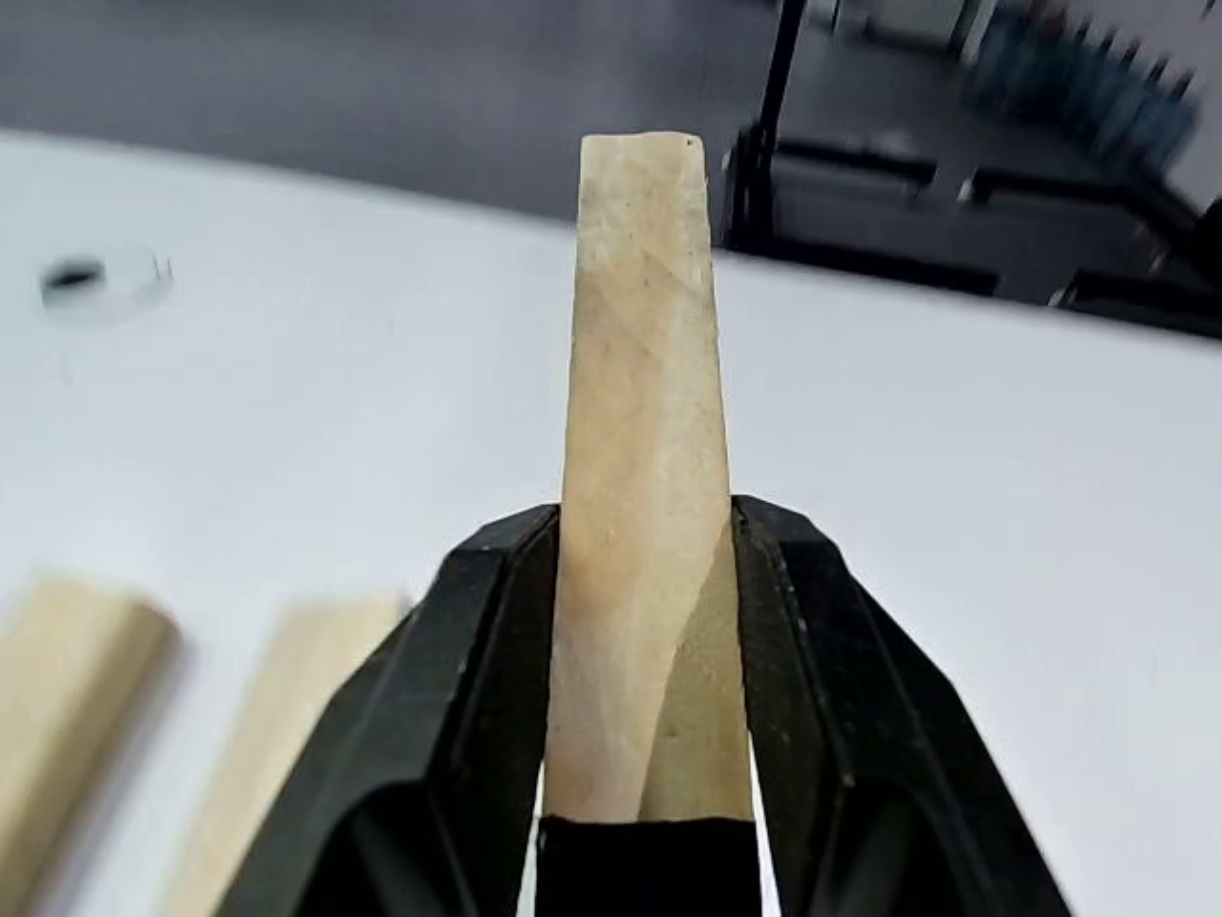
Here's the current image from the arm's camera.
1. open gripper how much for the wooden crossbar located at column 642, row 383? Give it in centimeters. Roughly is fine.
The span of the wooden crossbar located at column 642, row 383 from edge to edge is 3 cm.
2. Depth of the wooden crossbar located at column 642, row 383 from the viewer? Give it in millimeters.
The wooden crossbar located at column 642, row 383 sits 108 mm from the camera.
